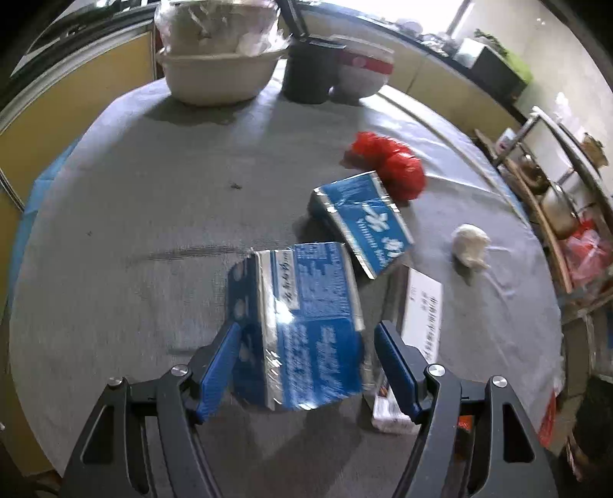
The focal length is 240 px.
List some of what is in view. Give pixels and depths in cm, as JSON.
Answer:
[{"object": "blue carton", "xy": [295, 326], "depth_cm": 11.4}, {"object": "desk", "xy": [153, 191], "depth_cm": 16.9}]

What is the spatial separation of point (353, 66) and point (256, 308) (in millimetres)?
359

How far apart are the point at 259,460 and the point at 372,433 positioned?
0.258 ft

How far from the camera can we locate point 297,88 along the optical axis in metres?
0.27

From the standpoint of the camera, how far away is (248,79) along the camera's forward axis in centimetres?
21.9

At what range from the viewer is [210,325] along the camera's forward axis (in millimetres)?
137

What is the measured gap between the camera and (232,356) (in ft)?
0.32

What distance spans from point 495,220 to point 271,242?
356mm

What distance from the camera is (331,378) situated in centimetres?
10.7

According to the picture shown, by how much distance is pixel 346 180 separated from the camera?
0.534ft

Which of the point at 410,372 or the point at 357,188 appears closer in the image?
the point at 410,372

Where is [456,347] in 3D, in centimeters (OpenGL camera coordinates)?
(13.5, -7.6, -17.0)

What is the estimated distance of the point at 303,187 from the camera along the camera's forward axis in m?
0.21

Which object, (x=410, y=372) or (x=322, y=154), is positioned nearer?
(x=410, y=372)

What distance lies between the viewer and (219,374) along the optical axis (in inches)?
3.14

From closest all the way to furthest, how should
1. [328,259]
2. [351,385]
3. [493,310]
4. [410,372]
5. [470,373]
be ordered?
[410,372] < [351,385] < [328,259] < [470,373] < [493,310]

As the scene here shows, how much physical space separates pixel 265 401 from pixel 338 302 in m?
0.07

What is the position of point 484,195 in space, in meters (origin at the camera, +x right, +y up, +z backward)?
(0.309, 0.116, -0.309)
